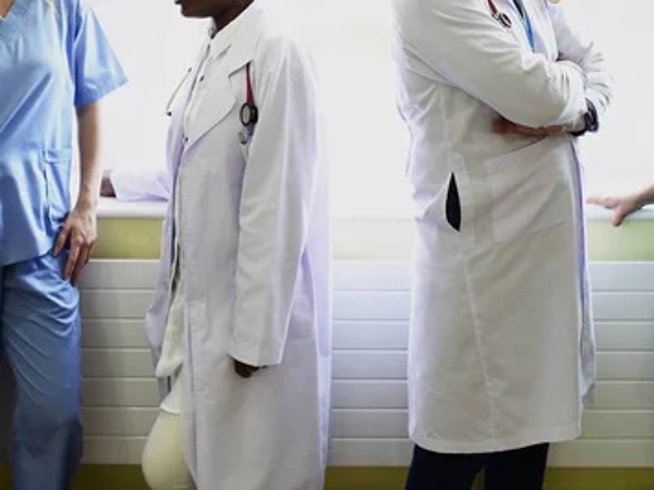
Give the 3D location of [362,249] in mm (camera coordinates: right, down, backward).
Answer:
(76, 10, -2412)

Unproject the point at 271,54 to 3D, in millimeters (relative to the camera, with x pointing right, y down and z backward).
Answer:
(-89, -308, -1766)

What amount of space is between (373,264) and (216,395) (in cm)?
62

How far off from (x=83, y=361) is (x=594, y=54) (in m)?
1.21

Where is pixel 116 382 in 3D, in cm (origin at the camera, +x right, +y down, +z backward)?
(-45, 30, -233)

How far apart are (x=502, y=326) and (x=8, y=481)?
3.99ft

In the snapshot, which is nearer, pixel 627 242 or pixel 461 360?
pixel 461 360

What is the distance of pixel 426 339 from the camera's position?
1.95 m

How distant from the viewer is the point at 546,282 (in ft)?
6.34

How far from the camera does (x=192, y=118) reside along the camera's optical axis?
5.97 ft

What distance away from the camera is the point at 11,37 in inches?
78.6

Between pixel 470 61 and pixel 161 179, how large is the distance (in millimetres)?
879

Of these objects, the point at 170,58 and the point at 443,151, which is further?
the point at 170,58

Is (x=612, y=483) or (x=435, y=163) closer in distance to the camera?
(x=435, y=163)

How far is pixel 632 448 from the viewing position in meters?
2.42

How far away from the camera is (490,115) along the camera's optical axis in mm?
1890

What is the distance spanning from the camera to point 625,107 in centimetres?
264

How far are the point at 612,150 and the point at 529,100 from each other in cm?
93

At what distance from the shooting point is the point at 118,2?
2.51 metres

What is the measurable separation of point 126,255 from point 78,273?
0.20 metres

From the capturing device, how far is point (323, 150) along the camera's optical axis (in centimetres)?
190
